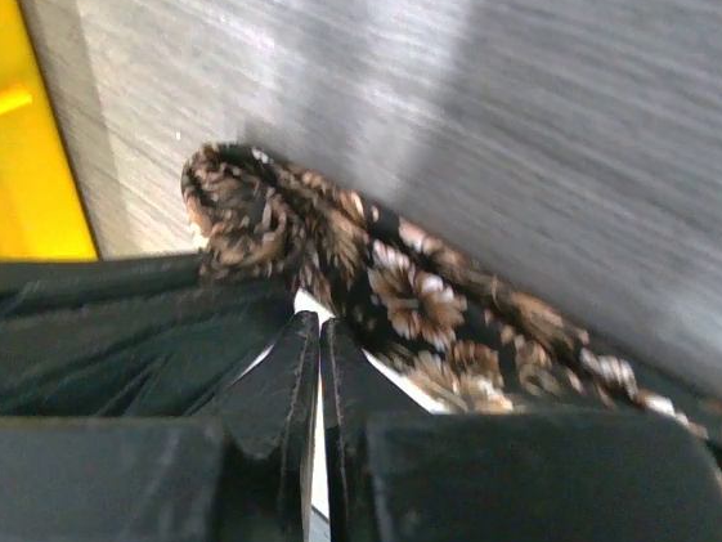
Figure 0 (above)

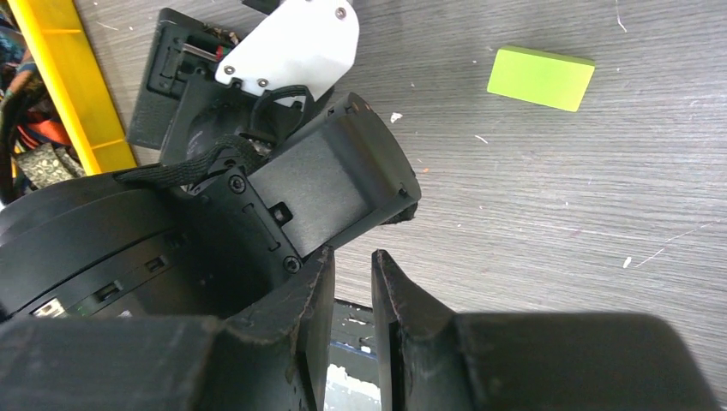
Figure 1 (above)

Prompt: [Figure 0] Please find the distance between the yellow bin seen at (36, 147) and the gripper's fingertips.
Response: 14.4 centimeters

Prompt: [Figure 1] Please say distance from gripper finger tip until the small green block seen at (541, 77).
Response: 14.4 centimeters

